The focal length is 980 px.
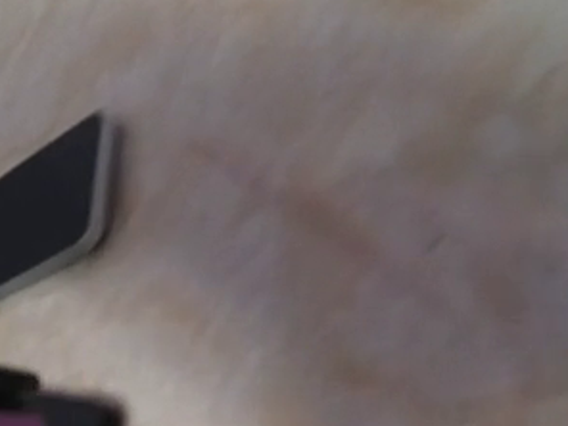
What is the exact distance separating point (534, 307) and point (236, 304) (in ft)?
0.398

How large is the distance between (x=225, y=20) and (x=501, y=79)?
156 millimetres

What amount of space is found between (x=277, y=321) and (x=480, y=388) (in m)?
0.087

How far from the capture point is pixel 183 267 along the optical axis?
377 mm

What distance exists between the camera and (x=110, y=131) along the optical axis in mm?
440

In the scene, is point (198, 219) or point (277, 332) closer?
point (277, 332)

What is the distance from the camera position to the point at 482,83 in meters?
0.304

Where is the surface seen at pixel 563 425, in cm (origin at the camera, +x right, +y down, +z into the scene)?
(7.2, 5.3, 24.2)

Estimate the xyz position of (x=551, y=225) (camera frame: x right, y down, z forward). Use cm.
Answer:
(7.4, 0.3, 26.7)

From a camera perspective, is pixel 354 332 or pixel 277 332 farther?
pixel 277 332

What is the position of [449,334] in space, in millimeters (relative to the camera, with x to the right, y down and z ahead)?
(48, 35, 278)

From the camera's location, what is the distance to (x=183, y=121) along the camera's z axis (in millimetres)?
413

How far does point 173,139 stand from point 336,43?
9.0 cm

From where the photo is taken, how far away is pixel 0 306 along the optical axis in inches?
18.61

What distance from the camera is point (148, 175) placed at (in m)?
0.417

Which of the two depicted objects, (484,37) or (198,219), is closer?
(484,37)

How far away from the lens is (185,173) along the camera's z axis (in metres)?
0.400

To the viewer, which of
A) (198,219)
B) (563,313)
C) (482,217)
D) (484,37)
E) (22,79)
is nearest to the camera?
(563,313)

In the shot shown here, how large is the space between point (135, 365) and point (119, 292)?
1.48 inches

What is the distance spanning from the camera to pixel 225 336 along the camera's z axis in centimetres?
34.5

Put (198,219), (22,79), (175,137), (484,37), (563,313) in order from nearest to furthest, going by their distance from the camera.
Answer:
(563,313) → (484,37) → (198,219) → (175,137) → (22,79)

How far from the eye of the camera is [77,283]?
0.428m

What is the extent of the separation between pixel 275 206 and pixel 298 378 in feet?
0.224
